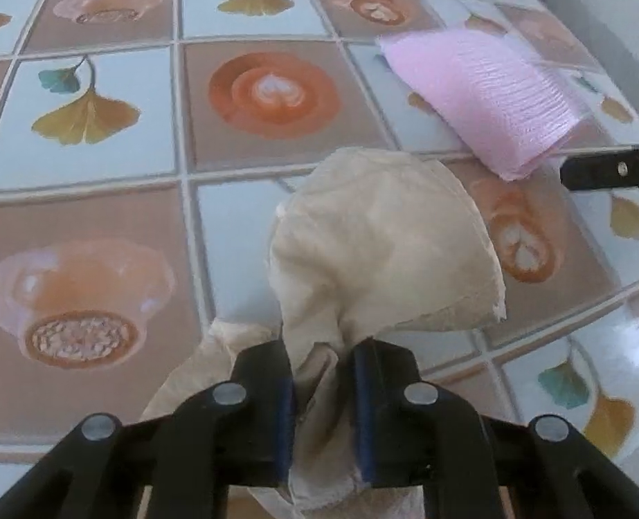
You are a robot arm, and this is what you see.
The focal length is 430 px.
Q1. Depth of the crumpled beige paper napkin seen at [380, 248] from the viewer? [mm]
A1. about 113 millimeters

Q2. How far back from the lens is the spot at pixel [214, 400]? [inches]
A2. about 3.0 inches

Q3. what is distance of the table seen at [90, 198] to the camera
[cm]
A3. about 16.3 centimeters

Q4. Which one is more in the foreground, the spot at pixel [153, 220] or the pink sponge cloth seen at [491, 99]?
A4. the spot at pixel [153, 220]

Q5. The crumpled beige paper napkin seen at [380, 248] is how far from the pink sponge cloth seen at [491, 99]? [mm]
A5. about 164 millimeters

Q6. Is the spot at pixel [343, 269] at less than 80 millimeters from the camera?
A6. no

